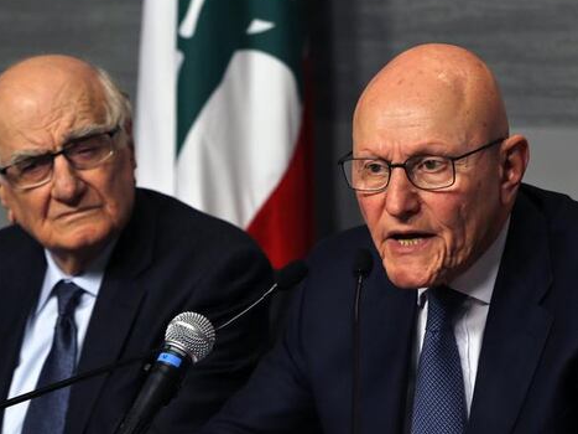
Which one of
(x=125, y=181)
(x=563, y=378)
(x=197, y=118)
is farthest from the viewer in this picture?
(x=197, y=118)

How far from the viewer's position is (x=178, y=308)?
21.4 ft

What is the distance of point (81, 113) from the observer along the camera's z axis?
6582mm

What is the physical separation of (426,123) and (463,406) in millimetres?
524

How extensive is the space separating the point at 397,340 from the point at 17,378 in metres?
1.38

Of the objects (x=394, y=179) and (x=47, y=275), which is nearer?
(x=394, y=179)

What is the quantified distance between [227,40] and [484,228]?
2.89 metres

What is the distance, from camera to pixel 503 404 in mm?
5309

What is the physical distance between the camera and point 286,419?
5844mm

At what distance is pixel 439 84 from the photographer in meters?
5.28

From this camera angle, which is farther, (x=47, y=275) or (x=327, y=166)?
(x=327, y=166)

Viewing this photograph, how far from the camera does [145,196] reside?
6.91 metres

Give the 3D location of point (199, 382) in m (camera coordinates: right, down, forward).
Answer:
(-0.18, 0.34, 6.35)

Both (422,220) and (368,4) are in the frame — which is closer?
(422,220)

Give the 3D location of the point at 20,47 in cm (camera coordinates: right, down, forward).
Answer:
(-85, -54, 978)

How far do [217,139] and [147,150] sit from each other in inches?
9.7

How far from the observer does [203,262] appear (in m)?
6.60

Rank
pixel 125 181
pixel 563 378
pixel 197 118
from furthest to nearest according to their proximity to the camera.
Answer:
pixel 197 118, pixel 125 181, pixel 563 378

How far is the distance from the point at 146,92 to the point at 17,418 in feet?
6.24

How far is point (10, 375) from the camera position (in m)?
6.70

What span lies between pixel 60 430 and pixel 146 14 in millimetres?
2202

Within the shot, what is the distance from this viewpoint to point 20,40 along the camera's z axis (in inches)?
385

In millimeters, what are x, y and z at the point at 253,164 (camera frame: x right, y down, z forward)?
(-96, -141, 8268)
